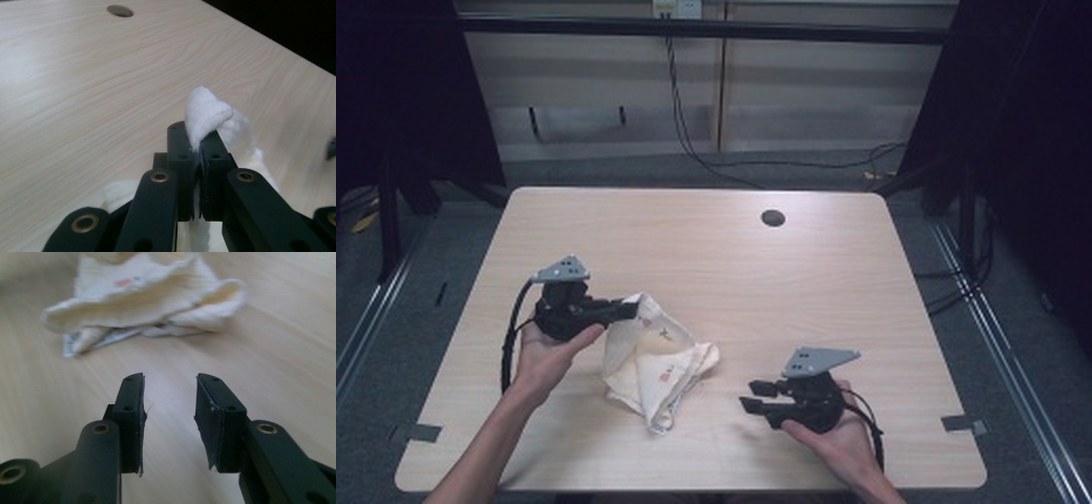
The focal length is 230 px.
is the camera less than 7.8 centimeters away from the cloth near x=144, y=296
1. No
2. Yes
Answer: 1.
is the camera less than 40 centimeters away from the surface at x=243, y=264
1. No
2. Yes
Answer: 2.
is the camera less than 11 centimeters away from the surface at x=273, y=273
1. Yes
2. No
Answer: 2.
